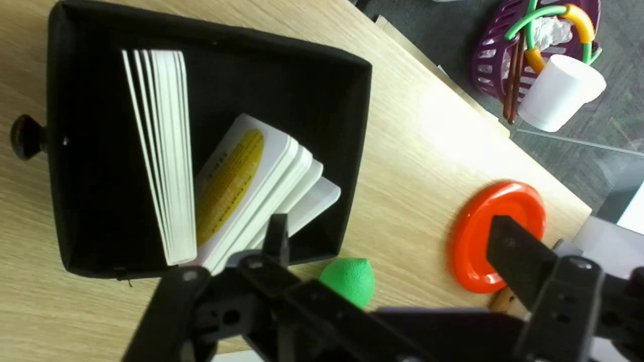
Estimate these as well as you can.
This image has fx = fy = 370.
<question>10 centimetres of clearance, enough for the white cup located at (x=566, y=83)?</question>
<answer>yes</answer>
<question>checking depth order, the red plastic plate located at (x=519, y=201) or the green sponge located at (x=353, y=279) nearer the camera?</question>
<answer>The green sponge, it seems.</answer>
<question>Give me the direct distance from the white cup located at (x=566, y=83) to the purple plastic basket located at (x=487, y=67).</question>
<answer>Roughly 12.2 centimetres.</answer>
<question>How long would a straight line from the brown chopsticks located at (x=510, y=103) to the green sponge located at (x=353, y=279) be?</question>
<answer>About 39.9 centimetres, straight-line.</answer>
